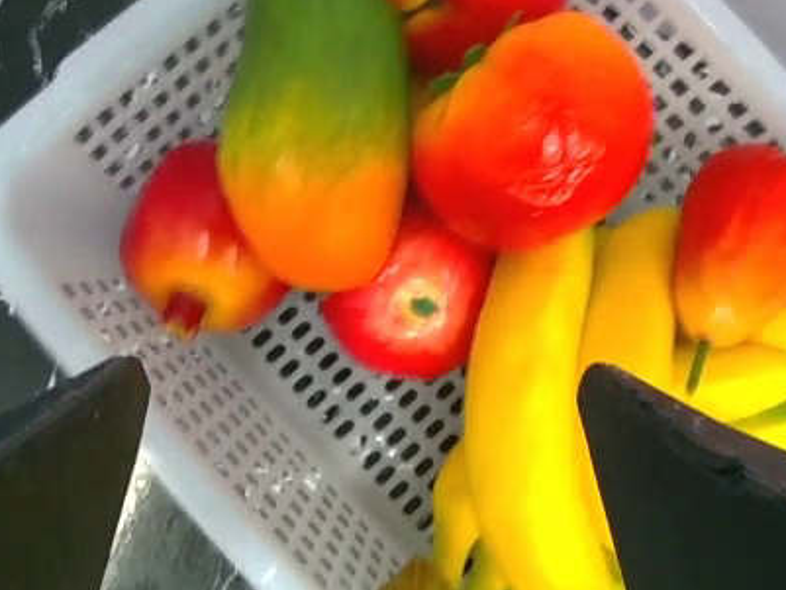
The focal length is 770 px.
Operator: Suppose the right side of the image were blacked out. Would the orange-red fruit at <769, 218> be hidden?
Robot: yes
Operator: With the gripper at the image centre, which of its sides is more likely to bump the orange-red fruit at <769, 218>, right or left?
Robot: right
